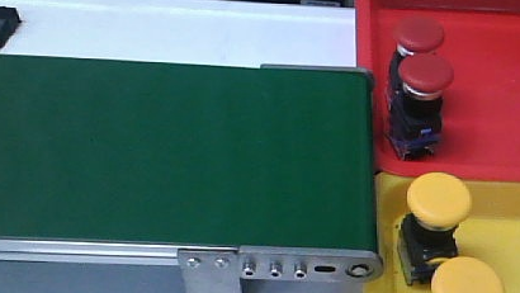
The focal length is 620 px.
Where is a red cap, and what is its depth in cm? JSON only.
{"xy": [417, 33], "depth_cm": 44.8}
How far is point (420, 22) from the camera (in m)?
0.456
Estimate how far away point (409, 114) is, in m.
0.445
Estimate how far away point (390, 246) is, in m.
0.420
